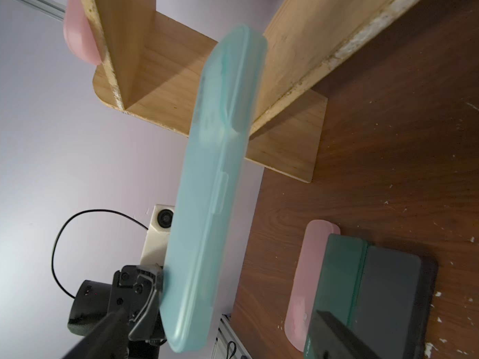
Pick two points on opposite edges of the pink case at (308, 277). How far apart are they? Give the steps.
True span ~ 22.1 cm
Edge pixels: (289, 339), (326, 221)
Apparent span = sqrt((326 - 289)**2 + (339 - 221)**2) = 124 px
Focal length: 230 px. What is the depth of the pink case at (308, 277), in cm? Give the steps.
Distance from the camera = focal length * true span / apparent span = 230 * 22.1 / 124 = 41.0 cm
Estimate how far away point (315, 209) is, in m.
0.489
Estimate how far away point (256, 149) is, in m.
0.495
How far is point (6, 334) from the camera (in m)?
0.639
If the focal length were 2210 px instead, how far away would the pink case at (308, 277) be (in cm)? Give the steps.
Distance from the camera = focal length * true span / apparent span = 2210 * 22.1 / 124 = 393.9 cm
